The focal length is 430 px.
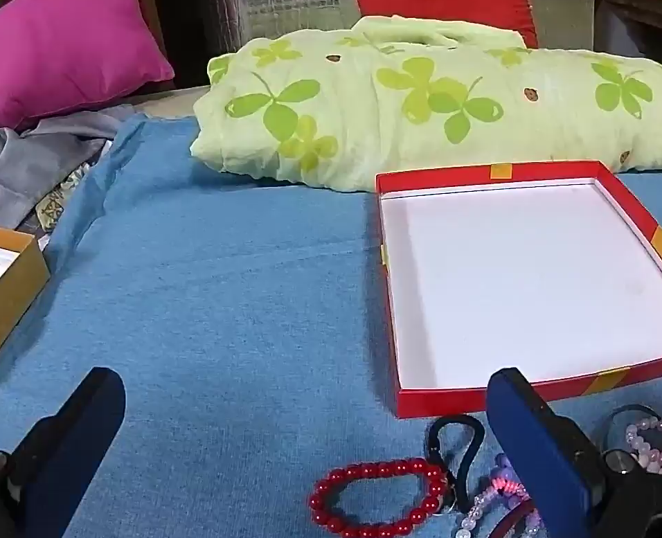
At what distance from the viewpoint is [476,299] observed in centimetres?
31.3

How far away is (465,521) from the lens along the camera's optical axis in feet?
0.626

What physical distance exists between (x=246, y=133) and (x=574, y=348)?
0.388 meters

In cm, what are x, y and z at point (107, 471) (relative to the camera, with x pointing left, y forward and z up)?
(14.5, 23.0, -13.6)

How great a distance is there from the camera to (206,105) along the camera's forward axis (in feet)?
1.579

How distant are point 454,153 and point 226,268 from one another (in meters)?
0.277

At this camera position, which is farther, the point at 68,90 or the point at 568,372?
the point at 68,90

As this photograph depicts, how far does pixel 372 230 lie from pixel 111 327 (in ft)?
0.858

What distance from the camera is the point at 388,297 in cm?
30.3

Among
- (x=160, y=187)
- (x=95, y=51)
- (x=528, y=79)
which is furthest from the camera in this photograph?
(x=95, y=51)

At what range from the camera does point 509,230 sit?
1.225 ft

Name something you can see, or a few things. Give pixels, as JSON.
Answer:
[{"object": "red bead bracelet", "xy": [376, 498]}, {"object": "pink bead bracelet", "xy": [656, 443]}]

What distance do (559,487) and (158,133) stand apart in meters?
0.658

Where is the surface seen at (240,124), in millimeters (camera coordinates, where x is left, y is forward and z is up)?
(101, 455, 164)

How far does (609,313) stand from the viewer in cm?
27.8

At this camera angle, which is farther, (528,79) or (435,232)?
(528,79)

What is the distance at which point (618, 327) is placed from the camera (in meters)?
0.266

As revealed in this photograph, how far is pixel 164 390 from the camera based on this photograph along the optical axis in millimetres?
282
